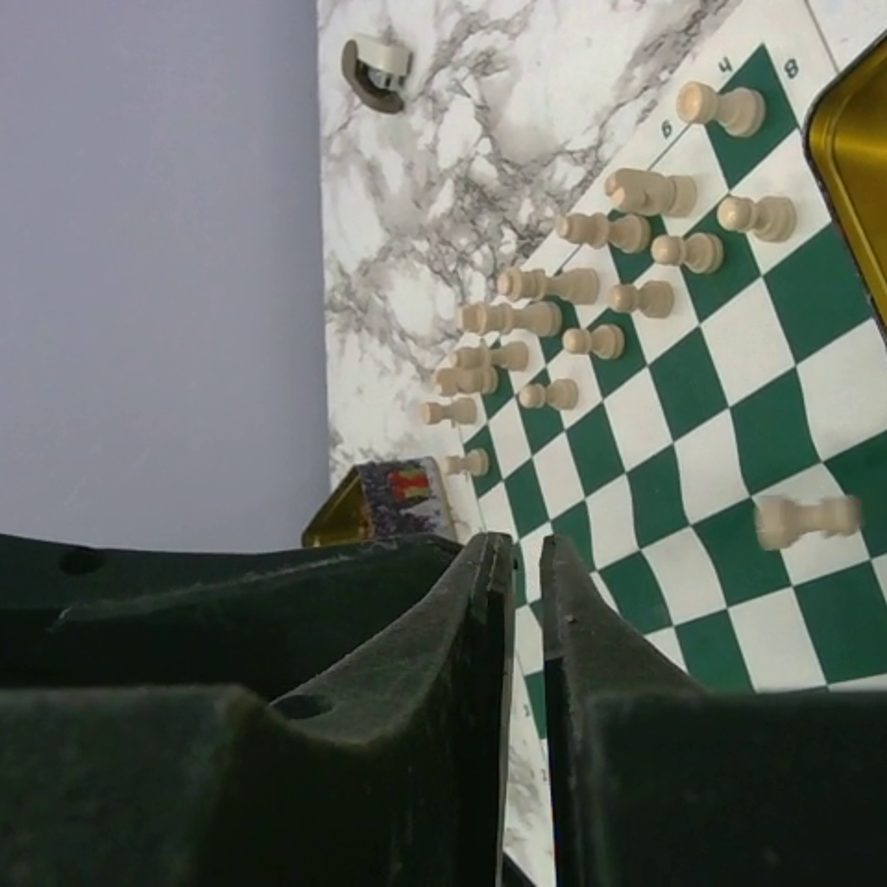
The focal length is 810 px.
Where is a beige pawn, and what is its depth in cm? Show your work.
Pixel: (788, 518)
Endpoints: (756, 522), (860, 522)
Span in pixels = 860 − 756 = 104 px
Physical span ≈ 3.9 cm
Depth = focal length × physical span / span in pixels = 810 × 3.9 / 104 = 30.4 cm
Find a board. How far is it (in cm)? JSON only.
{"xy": [749, 405], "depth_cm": 30.8}
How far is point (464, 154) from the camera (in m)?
0.483
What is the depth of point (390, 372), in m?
0.608
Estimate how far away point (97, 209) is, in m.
0.665
